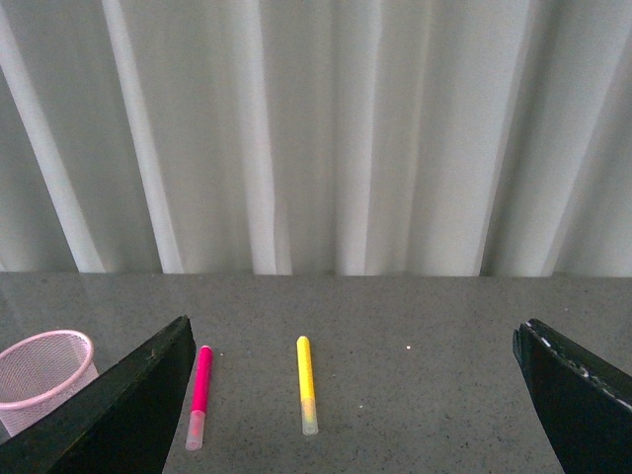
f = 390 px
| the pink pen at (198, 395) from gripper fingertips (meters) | 0.381 |
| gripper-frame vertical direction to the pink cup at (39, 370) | down |
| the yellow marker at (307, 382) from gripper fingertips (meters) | 0.370 |
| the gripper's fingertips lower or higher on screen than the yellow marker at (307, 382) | higher |
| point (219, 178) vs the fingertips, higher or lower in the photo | higher |
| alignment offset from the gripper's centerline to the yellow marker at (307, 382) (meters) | 0.019 to the left; 0.290 down |
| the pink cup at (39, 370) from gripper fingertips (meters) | 0.413 |
